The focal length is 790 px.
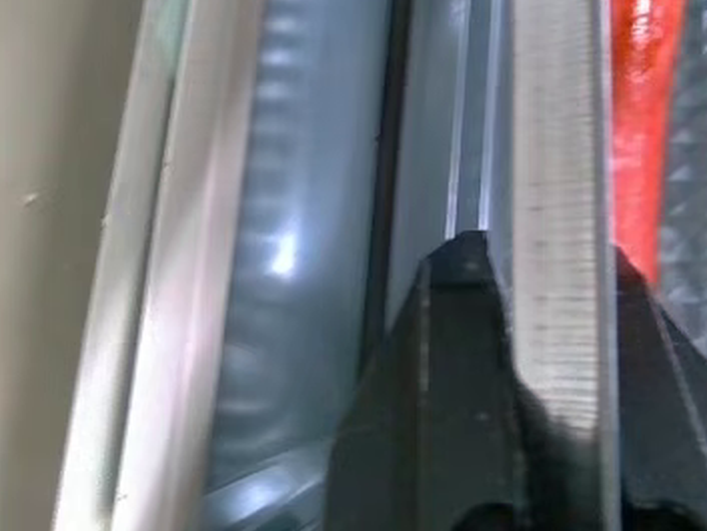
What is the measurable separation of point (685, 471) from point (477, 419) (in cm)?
1.6

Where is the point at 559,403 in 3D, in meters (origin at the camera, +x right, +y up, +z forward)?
(0.016, -0.011, 0.062)

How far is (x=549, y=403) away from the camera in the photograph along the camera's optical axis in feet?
0.203

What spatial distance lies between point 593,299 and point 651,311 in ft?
0.052

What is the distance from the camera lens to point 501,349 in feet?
0.224

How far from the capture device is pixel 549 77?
0.062 m

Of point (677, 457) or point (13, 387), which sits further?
point (13, 387)

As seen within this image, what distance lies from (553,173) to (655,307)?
2.1 centimetres

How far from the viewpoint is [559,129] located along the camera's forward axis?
2.42 inches

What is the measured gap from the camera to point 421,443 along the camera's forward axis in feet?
0.206

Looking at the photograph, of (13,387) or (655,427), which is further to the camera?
(13,387)

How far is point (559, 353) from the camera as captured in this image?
61 millimetres

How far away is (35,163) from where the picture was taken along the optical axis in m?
0.143

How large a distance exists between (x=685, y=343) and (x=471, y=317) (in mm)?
19

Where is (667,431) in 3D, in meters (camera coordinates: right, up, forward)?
(0.025, -0.013, 0.061)

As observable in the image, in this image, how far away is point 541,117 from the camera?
6.2cm

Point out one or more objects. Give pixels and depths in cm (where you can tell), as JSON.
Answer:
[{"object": "tray", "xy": [559, 65], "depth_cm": 6.2}, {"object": "shiny oven", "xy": [329, 103]}]

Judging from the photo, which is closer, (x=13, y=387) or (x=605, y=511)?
(x=605, y=511)
